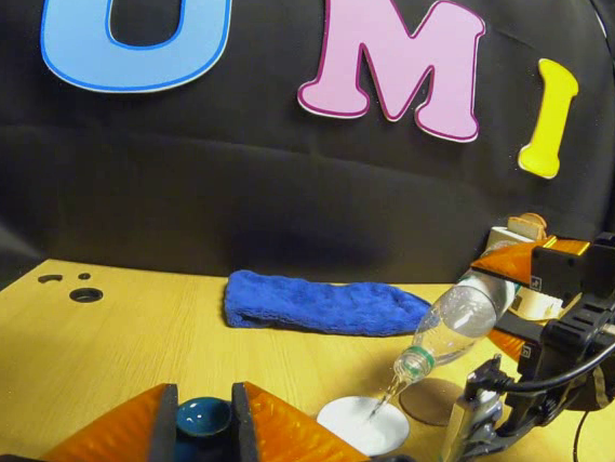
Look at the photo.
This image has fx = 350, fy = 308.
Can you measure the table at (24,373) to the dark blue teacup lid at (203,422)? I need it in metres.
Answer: around 0.29 m
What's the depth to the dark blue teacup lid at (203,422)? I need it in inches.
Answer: around 4 in
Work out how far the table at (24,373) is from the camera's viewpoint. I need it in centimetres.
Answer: around 24 cm
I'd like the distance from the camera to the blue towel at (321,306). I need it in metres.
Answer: around 0.56 m
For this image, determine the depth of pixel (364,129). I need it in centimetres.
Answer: around 53 cm
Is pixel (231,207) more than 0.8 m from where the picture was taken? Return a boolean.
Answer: false
